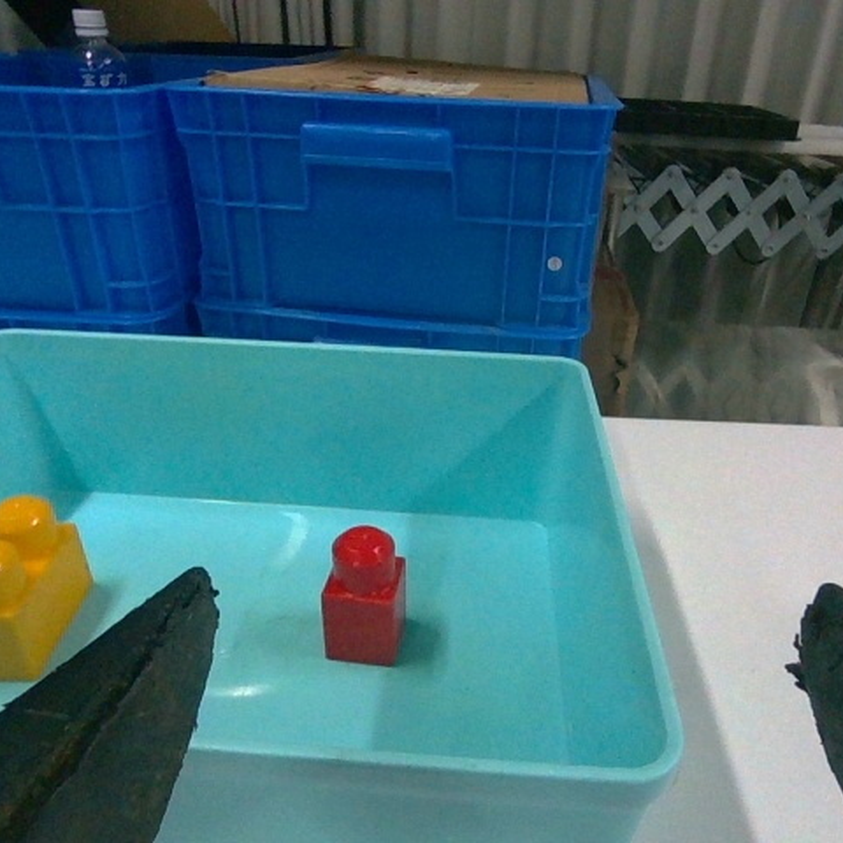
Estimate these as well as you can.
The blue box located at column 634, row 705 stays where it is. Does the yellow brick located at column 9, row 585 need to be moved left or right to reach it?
Right
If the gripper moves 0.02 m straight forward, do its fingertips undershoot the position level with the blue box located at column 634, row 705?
Yes
